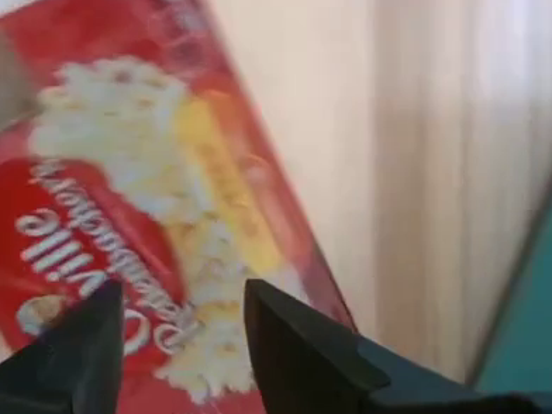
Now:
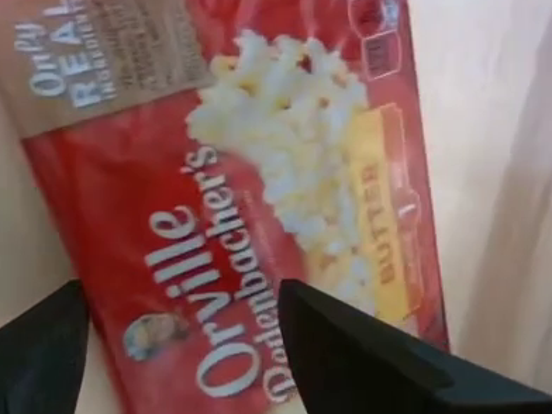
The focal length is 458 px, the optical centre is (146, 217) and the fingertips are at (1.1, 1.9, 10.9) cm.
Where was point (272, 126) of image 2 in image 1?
[104, 131]
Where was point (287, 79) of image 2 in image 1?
[109, 93]
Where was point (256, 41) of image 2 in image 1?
[77, 70]
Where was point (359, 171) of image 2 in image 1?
[197, 150]
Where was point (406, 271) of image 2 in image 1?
[269, 224]
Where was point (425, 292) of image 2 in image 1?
[294, 237]
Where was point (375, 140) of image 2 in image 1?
[204, 122]
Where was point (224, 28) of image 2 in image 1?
[49, 66]
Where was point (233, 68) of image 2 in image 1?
[60, 94]
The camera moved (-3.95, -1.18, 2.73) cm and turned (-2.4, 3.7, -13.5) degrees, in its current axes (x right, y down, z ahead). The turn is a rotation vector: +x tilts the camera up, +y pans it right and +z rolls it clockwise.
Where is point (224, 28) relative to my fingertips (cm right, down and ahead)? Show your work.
In image 1: (49, 66)
Lens distortion: small
With the camera's turn undone = (49, 66) rotated by (2.4, -3.7, 13.5) degrees = (58, 20)
Disparity in x = 58 - 224 = -166 px
Pixels from centre = 58 - 146 = -88 px
Depth = (focal length * move right - pixels from centre * move ahead) / disparity = (458 * (-3.95) - (-88) * 2.73) / (-166) = (-1809.1 - (-240.24)) / (-166) = -1568.86 / (-166) = 9.5 cm
Right of the camera = (x - centre x) * depth / focal length = (224 - 146) * 9.5 / 458 = 1.6 cm
Down from the camera = (y - centre y) * depth / focal length = (28 - 217) * 9.5 / 458 = -3.9 cm
Offset = (right, down, depth) - fingertips = (1.6, -3.9, 9.5) - (1.1, 1.9, 10.9) = (0.5, -5.8, -1.4) cm
Between the fingers? no
